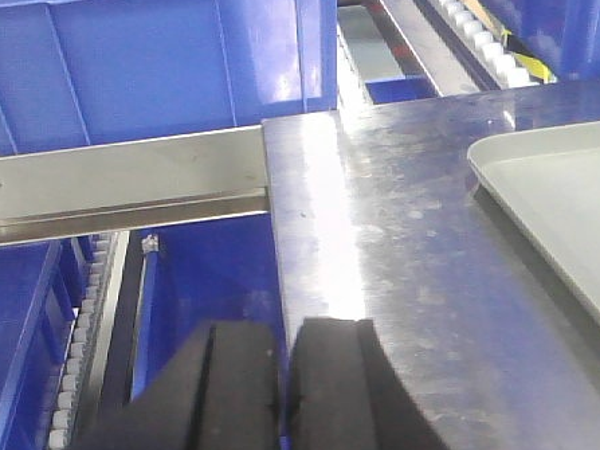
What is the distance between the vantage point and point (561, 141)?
1.466ft

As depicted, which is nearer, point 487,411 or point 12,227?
point 487,411

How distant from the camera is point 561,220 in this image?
1.274ft

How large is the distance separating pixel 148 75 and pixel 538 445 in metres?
0.41

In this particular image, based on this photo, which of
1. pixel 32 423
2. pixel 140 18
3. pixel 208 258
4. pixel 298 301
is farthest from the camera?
pixel 208 258

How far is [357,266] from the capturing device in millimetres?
370

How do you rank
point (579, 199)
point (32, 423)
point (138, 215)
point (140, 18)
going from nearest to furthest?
point (579, 199), point (140, 18), point (138, 215), point (32, 423)

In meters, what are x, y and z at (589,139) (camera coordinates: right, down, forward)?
(0.188, -0.056, 0.449)

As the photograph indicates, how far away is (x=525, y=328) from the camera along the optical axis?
1.058 ft

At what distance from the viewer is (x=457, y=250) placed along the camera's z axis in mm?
377

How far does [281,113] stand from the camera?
578mm

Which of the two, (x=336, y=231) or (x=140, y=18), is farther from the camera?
(x=140, y=18)

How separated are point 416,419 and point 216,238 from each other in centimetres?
128.6

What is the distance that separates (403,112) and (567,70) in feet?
0.54

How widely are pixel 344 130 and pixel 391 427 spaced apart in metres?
0.46

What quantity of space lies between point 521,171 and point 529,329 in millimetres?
146

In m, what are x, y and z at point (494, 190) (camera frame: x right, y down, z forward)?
(0.114, -0.021, 0.401)

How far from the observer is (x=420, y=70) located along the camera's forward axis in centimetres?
66.7

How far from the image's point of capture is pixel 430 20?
2.561ft

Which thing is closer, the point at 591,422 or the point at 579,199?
the point at 591,422

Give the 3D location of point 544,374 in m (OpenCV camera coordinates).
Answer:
(0.105, 0.064, 0.297)

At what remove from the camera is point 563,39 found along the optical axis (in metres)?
0.59

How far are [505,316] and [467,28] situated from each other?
49.0cm
